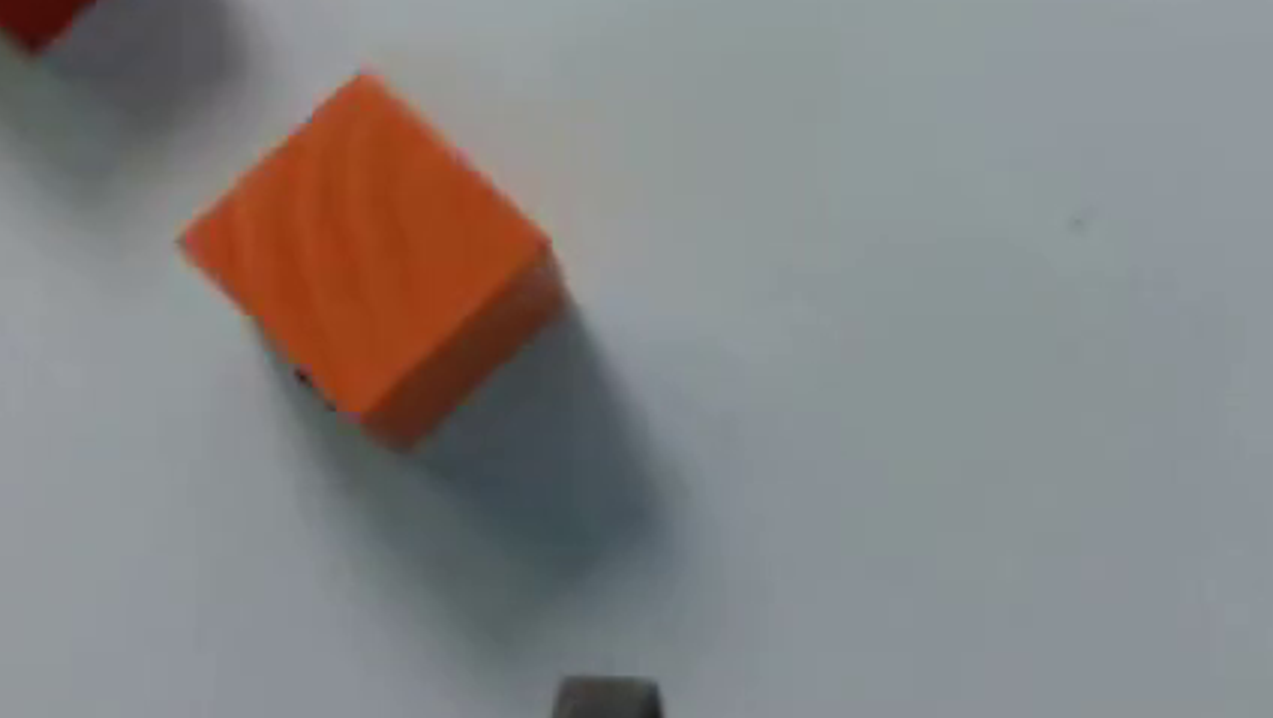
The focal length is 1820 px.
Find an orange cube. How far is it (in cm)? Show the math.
Pixel: (382, 265)
Edges: (287, 353), (475, 172)
Apparent size = sqrt((475 - 287)**2 + (353 - 172)**2) = 261 px
Actual size ~ 4.7 cm
Distance from the camera = focal length * actual size / apparent size = 1820 * 4.7 / 261 = 32.8 cm
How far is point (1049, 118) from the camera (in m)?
0.385
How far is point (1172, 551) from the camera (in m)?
0.364
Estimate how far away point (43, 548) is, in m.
0.371
